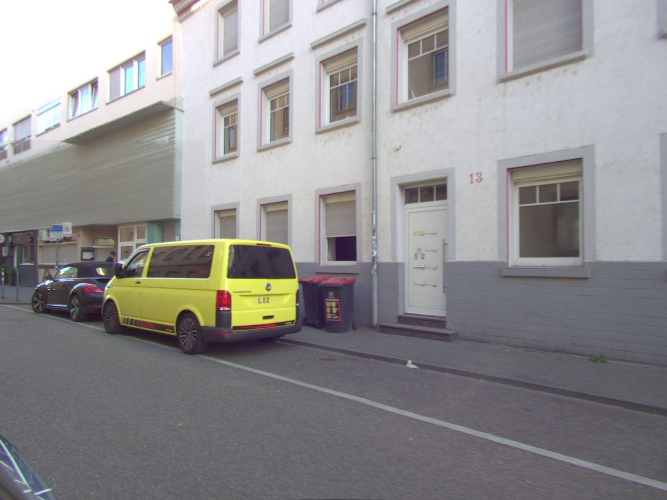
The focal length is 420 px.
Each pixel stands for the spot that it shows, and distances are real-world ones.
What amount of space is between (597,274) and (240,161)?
9086 millimetres

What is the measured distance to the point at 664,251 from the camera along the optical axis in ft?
18.0

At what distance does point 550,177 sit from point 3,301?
17813 millimetres

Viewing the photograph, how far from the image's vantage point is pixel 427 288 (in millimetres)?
8068

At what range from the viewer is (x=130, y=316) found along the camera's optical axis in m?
8.19

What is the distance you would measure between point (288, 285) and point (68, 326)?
5.84 meters

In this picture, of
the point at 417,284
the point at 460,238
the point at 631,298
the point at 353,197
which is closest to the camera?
the point at 631,298

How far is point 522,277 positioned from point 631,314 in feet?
4.92

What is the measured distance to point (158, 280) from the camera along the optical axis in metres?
7.57

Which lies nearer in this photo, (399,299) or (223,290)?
(223,290)

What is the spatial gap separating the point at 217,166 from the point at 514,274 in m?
9.06

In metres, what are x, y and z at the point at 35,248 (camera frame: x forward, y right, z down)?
(21.77, -15.45, -0.06)

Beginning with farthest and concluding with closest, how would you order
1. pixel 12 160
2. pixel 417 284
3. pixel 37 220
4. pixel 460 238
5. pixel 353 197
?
1. pixel 12 160
2. pixel 37 220
3. pixel 353 197
4. pixel 417 284
5. pixel 460 238

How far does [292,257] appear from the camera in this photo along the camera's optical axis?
7.61 metres

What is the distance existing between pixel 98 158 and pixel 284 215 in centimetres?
1054

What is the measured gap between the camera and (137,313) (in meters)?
7.99

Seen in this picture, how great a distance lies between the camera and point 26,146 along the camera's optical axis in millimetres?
22532

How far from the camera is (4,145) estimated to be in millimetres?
25233

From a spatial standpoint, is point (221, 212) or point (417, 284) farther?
point (221, 212)

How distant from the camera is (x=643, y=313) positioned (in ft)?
18.3

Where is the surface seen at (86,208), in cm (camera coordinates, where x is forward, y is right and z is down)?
(1762, -1037, -169)

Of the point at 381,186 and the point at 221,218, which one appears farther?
the point at 221,218

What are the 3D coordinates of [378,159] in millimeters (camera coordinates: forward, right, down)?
(8608, 937, -1832)
